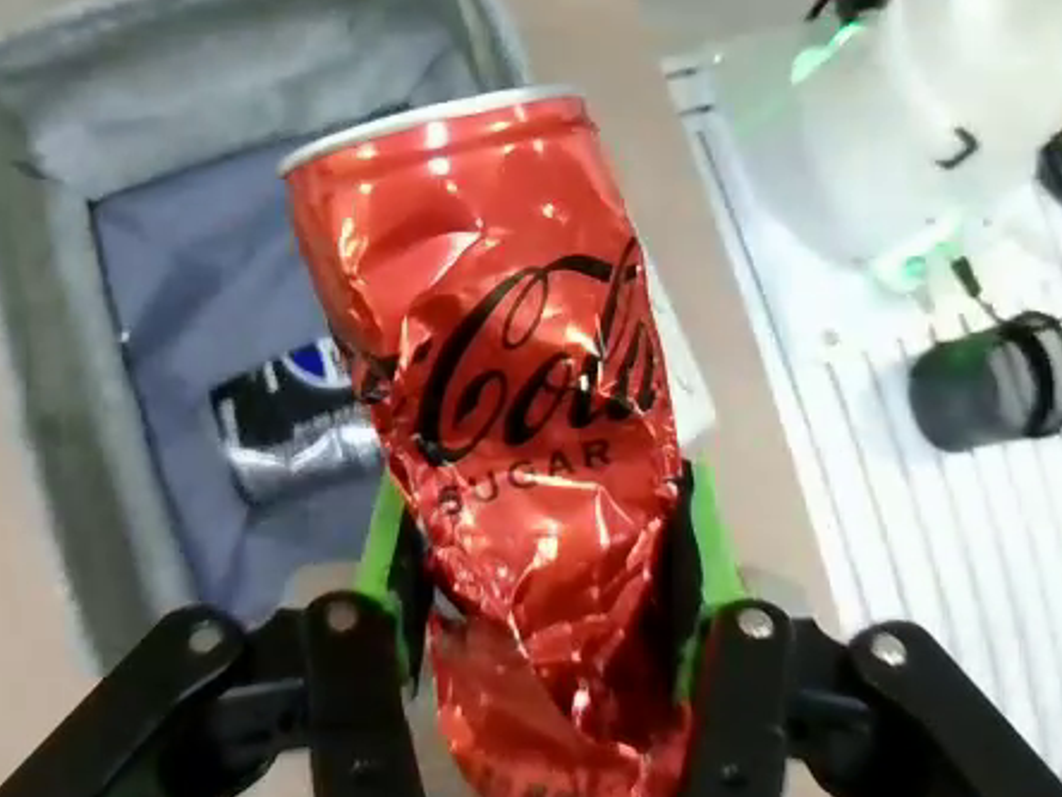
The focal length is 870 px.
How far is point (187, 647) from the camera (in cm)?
10.0
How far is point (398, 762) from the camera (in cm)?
8.4
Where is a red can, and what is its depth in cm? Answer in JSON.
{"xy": [467, 233], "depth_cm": 11.9}
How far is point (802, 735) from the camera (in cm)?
9.9
